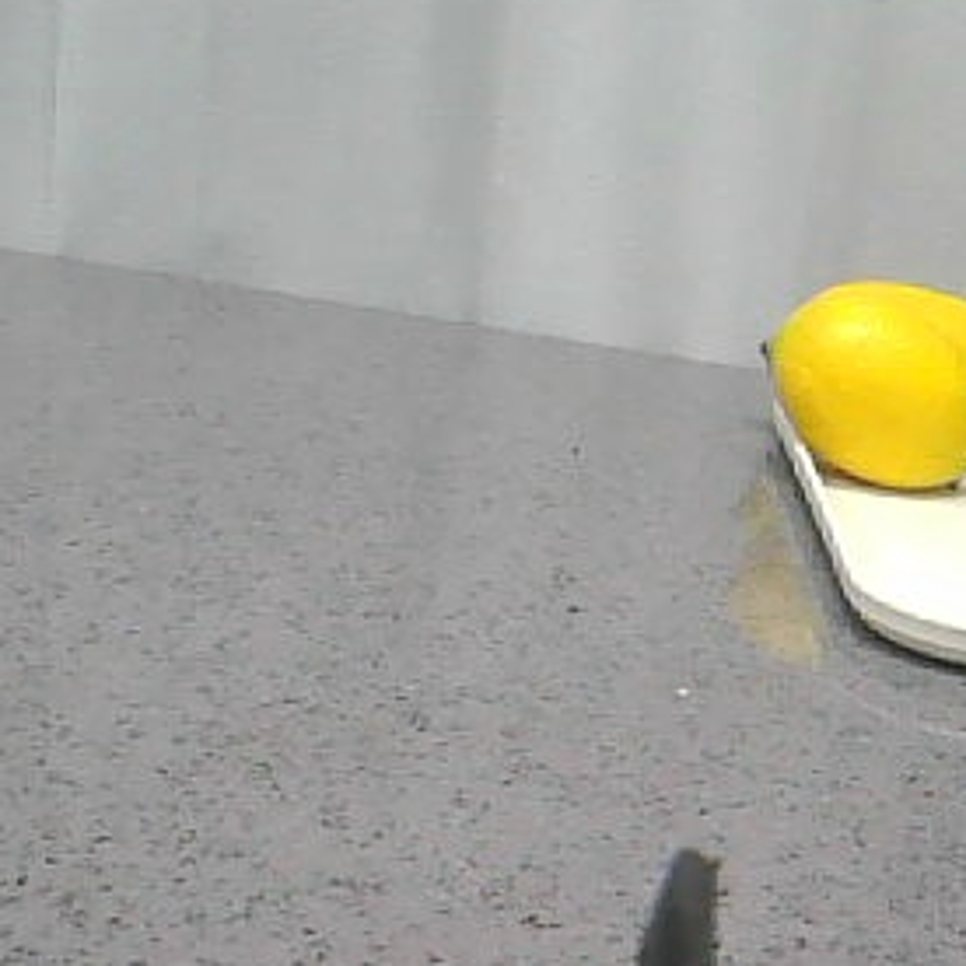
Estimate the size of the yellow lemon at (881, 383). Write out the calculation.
Real size ≈ 7.8 cm
Endpoints: (834, 287), (932, 484)
Size in the image = √((932 - 834)² + (484 - 287)²) = 220 px
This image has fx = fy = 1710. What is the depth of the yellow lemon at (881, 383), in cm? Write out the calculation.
Distance from the camera = focal length × real size / size in the image = 1710 × 7.8 / 220 = 60.6 cm
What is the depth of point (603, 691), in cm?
40.6
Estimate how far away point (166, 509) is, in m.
0.48
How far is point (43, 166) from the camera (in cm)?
73.5
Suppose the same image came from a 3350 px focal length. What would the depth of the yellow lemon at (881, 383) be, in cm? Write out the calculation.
Distance from the camera = focal length × real size / size in the image = 3350 × 7.8 / 220 = 118.8 cm
